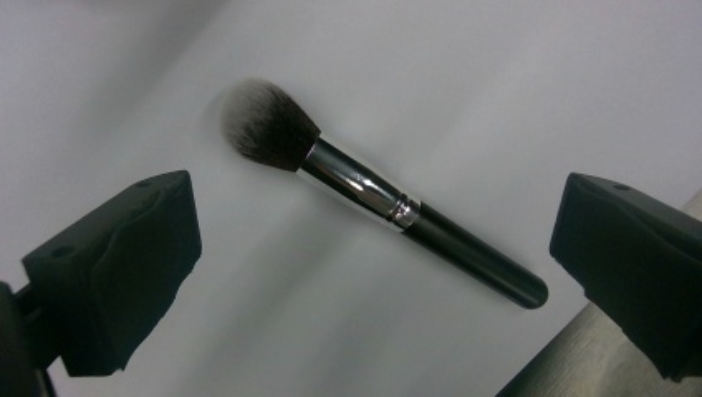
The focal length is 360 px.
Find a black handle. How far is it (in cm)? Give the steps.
Location: (434, 232)
Edge pixels: (470, 273), (488, 245)
Size in the image = √((488 - 470)² + (273 - 245)²) = 33 px
Actual size ≈ 1.5 cm
Distance from the camera = focal length × actual size / size in the image = 360 × 1.5 / 33 = 16.4 cm
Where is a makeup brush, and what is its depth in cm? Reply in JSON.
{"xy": [272, 133], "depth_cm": 12.9}
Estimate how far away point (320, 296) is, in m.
0.16
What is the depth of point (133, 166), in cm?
14.5
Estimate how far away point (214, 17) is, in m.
0.14
